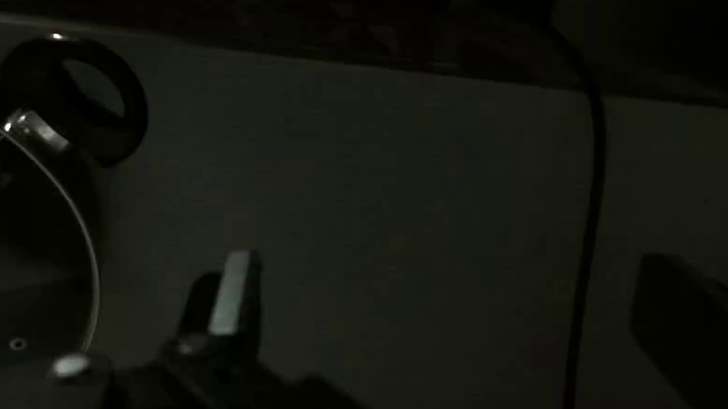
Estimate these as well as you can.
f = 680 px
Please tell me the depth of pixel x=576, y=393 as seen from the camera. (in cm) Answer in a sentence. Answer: The depth at pixel x=576, y=393 is 67.7 centimeters.
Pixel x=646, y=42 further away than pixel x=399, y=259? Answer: yes
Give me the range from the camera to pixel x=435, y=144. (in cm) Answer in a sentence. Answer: The distance between the lens and pixel x=435, y=144 is 53.9 centimeters.
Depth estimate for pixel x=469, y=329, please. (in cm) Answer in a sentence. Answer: Along the camera's viewing axis, pixel x=469, y=329 is 62.2 centimeters out.
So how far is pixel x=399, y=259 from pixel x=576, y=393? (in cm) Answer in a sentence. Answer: distance from pixel x=399, y=259 to pixel x=576, y=393 is roughly 24.5 centimeters
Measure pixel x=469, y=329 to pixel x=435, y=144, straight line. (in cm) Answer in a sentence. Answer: distance from pixel x=469, y=329 to pixel x=435, y=144 is roughly 18.3 centimeters
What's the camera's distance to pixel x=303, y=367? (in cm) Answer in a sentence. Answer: Looking through the camera, pixel x=303, y=367 is about 60.0 centimeters away.
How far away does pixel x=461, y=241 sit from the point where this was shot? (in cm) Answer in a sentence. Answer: Measured from the camera, pixel x=461, y=241 is 58.1 centimeters away.
